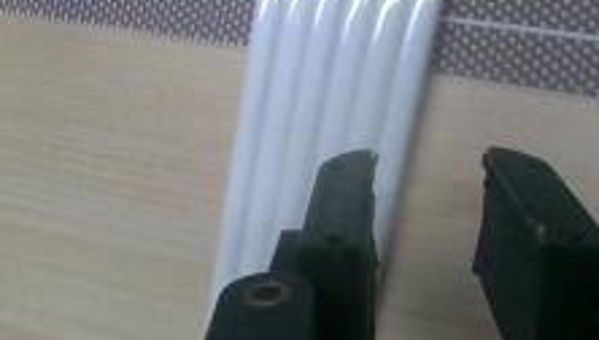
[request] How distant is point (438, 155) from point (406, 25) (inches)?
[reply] Approximately 1in.
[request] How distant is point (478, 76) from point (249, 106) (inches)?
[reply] Approximately 2in.
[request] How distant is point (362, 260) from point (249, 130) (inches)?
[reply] Approximately 3in.
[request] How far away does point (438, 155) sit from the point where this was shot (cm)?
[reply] Approximately 13cm.
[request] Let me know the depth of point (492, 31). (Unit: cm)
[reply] Approximately 12cm.
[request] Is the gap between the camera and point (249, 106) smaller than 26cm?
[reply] Yes.
